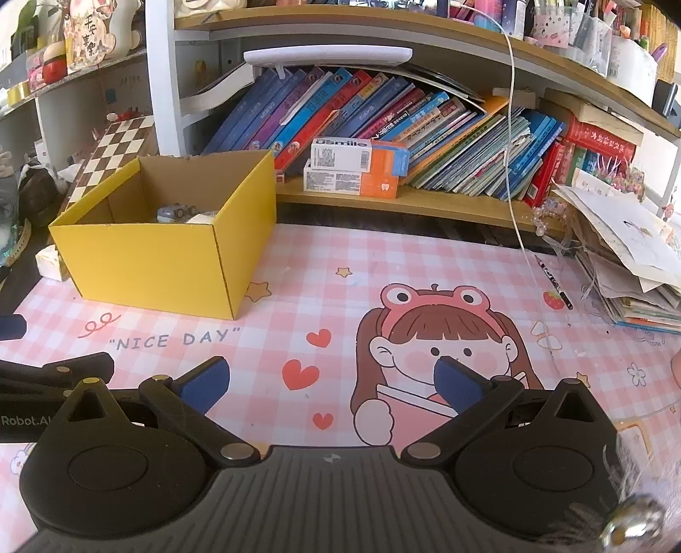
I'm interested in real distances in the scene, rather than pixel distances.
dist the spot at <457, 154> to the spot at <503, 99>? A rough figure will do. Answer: ~13 cm.
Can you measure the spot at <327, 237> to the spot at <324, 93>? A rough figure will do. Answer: ~23 cm.
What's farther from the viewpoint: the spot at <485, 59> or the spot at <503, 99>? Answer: The spot at <485, 59>.
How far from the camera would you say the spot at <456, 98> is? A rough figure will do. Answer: ~42 cm.
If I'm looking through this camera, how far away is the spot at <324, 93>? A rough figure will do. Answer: ~43 cm.
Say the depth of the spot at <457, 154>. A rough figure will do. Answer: ~46 cm.
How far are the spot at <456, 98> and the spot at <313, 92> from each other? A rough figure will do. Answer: ~23 cm.
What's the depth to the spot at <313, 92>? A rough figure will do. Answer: ~42 cm.
